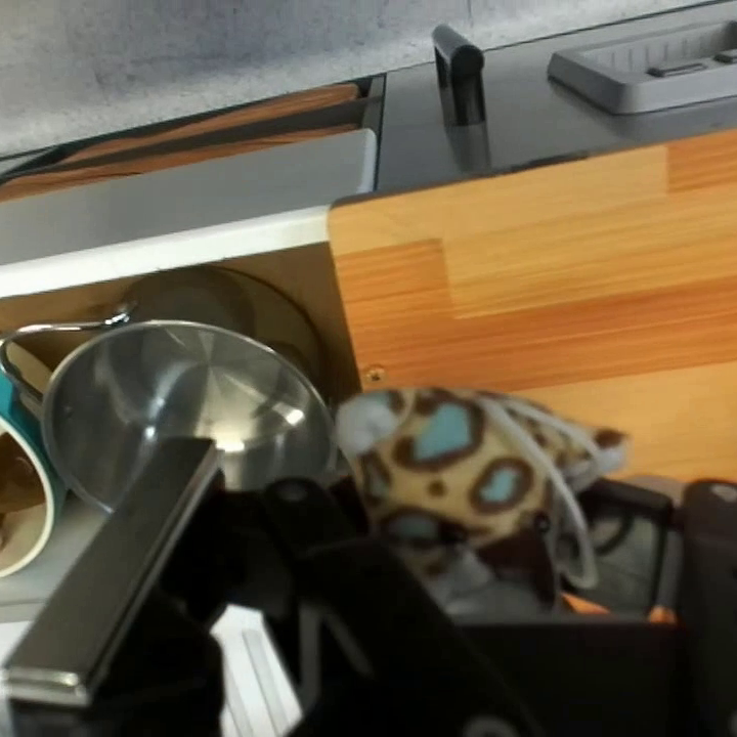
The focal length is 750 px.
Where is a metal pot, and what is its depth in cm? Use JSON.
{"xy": [193, 364], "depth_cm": 36.6}
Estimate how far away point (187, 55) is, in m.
0.786
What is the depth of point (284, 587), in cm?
11.7
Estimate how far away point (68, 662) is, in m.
0.085
